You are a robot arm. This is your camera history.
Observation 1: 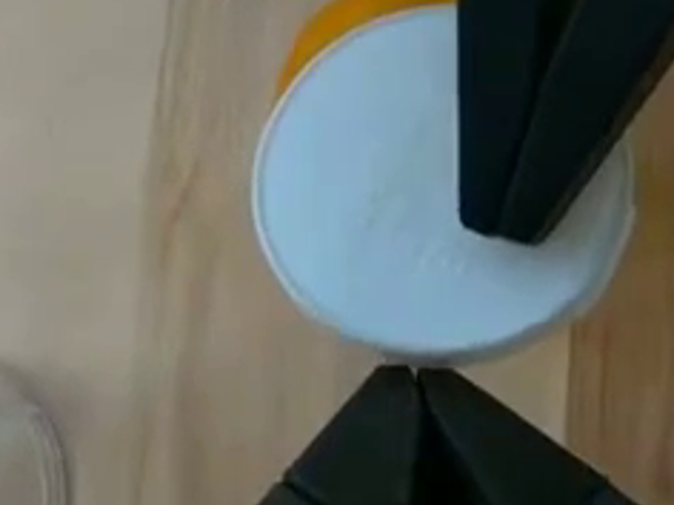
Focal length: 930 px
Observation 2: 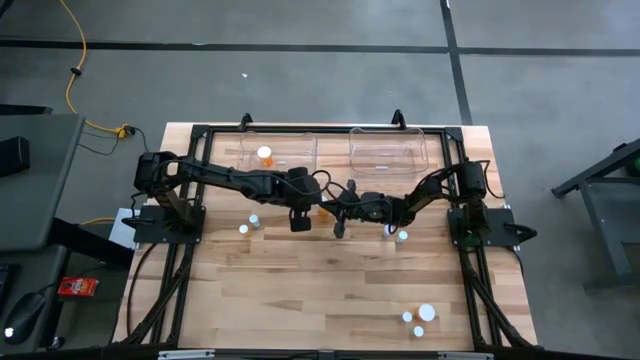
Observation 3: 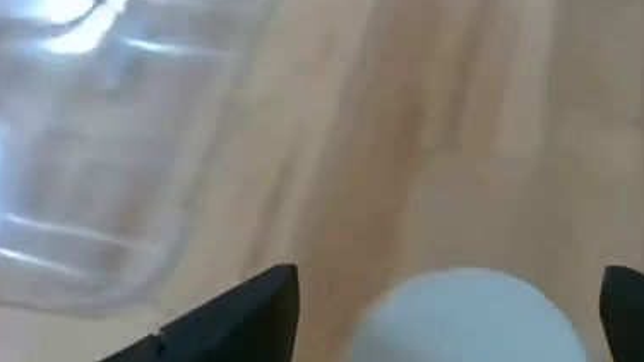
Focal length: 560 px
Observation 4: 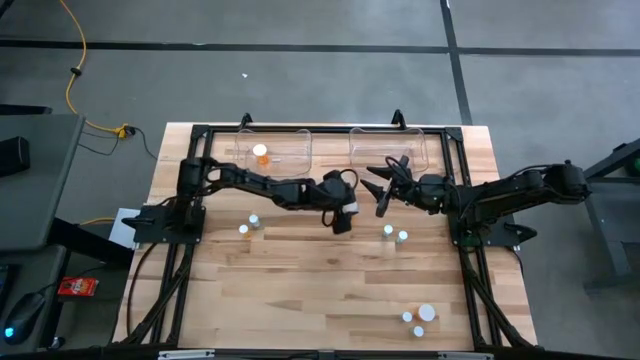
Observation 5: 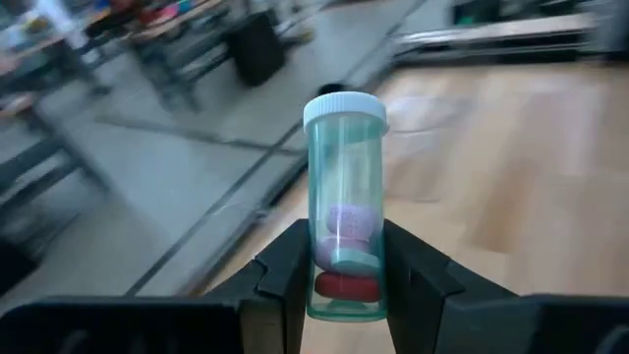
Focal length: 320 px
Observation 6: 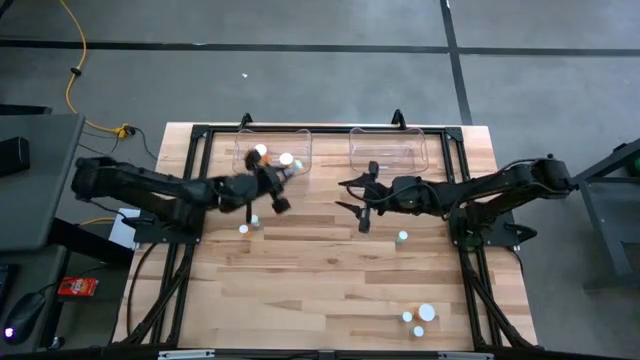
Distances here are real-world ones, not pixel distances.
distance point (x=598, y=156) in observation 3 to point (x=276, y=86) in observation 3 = 0.131 m
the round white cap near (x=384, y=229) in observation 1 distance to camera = 0.097 m
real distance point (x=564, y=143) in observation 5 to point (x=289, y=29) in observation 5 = 4.189 m
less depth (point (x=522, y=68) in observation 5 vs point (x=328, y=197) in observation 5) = Point (x=328, y=197) in observation 5
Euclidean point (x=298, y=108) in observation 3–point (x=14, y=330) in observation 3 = 0.126 m
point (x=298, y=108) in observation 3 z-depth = 0.228 m
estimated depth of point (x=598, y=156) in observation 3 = 0.185 m
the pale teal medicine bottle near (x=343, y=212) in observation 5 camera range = 0.091 m
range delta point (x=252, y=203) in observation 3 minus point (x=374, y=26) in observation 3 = -0.033 m
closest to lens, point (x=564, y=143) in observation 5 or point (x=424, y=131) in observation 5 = Point (x=564, y=143) in observation 5
